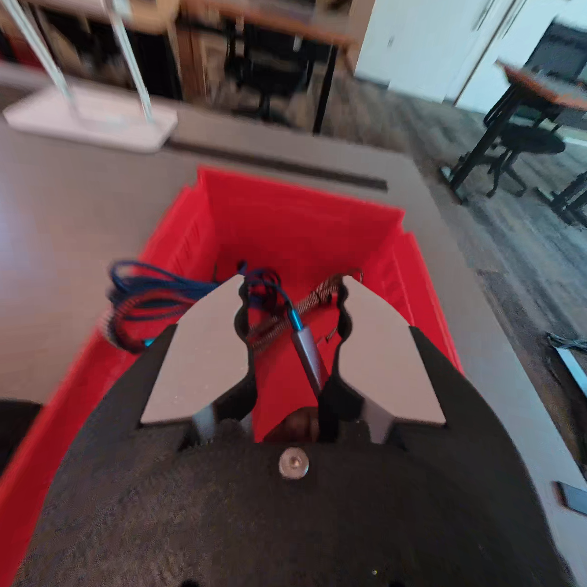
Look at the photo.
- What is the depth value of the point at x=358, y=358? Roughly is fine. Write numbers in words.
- eight centimetres
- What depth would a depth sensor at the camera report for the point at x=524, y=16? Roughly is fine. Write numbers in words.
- three hundred ten centimetres
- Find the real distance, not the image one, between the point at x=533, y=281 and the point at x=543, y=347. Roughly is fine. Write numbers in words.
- fifty-four centimetres
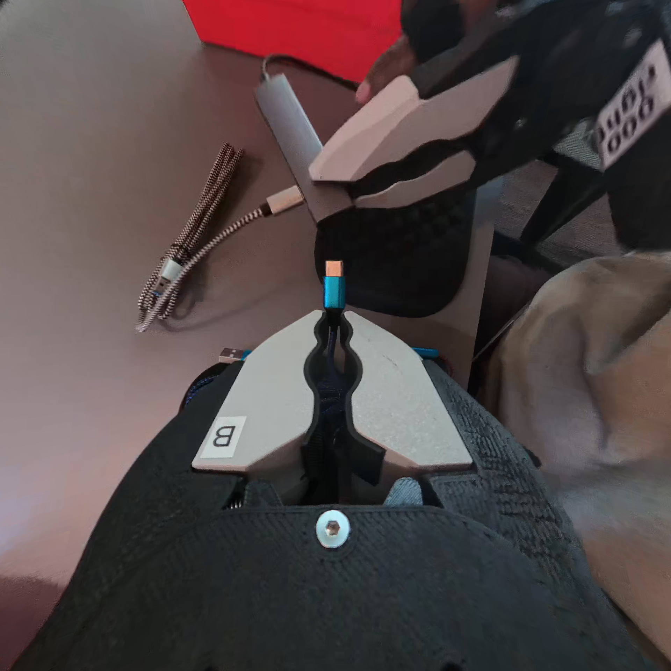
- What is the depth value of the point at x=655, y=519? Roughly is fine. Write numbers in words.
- sixteen centimetres
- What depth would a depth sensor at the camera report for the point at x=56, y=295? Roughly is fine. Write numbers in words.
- twenty-three centimetres
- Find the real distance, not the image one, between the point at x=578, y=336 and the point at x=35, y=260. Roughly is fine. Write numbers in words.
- forty-six centimetres
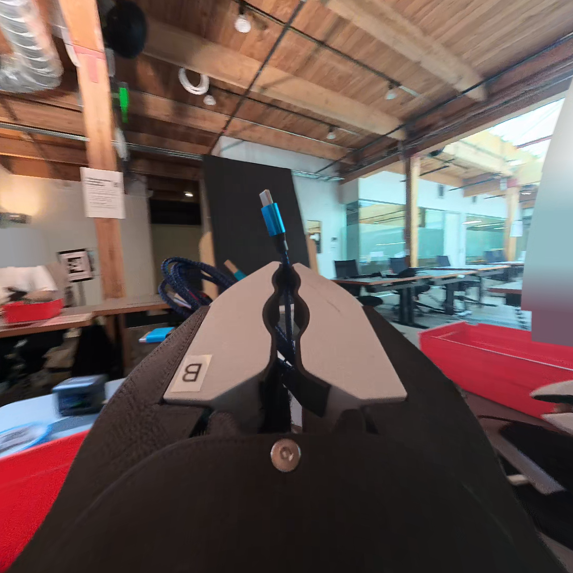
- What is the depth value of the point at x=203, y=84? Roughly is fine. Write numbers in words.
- two hundred eighty-two centimetres
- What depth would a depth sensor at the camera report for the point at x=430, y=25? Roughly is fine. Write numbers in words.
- two hundred sixty-three centimetres
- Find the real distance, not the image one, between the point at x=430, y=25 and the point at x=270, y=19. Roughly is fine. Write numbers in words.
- one hundred seventy-two centimetres
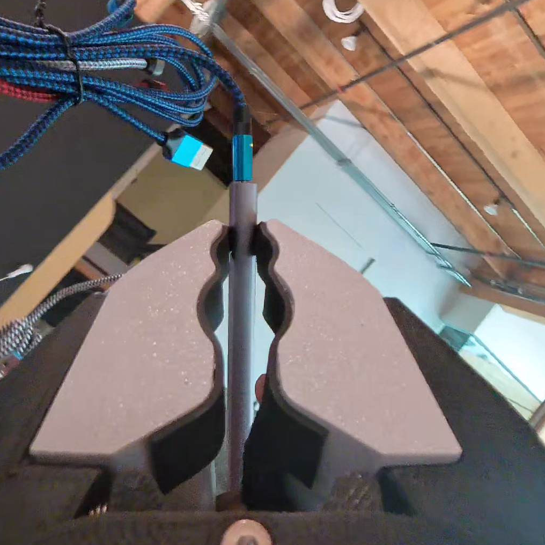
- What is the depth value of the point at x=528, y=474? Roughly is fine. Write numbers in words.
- seven centimetres
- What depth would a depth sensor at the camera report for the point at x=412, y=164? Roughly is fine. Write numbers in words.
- four hundred seventy-three centimetres
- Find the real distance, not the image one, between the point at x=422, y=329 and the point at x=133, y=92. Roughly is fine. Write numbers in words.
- fifteen centimetres
